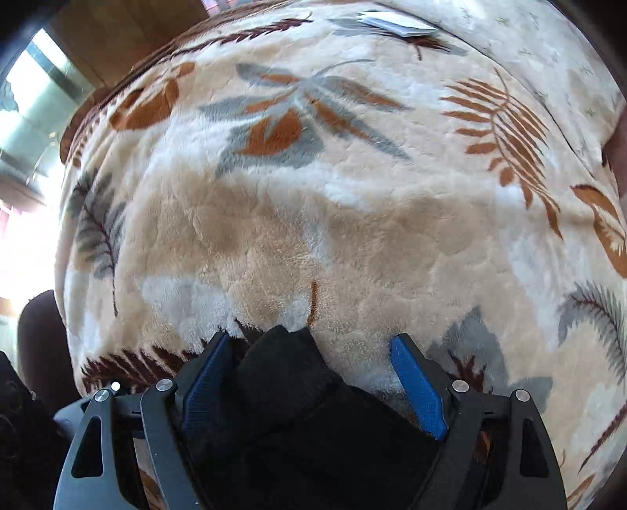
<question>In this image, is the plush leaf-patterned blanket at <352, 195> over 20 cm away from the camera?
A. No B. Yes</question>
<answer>A</answer>
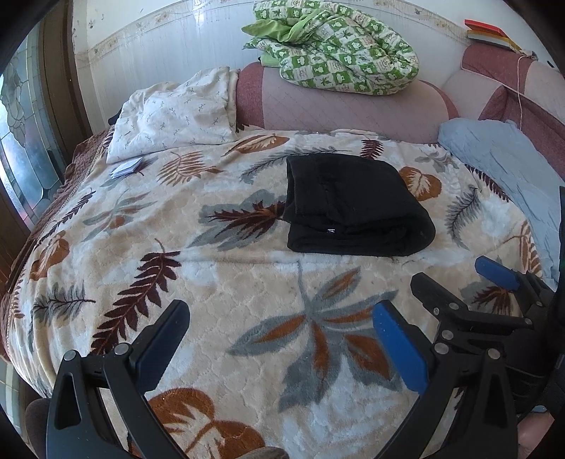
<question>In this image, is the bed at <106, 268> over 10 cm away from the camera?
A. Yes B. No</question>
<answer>A</answer>
